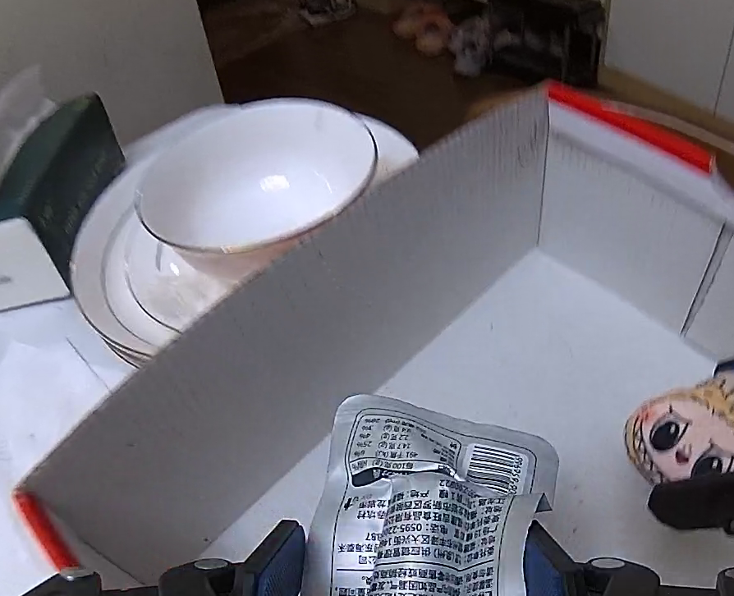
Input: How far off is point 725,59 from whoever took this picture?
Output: 1.45 m
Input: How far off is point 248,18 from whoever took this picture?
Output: 2.60 m
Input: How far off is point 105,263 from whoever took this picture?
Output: 0.32 m
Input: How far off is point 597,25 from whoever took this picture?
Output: 1.71 m
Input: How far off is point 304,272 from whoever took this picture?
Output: 0.22 m
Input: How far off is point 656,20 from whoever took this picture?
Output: 1.56 m
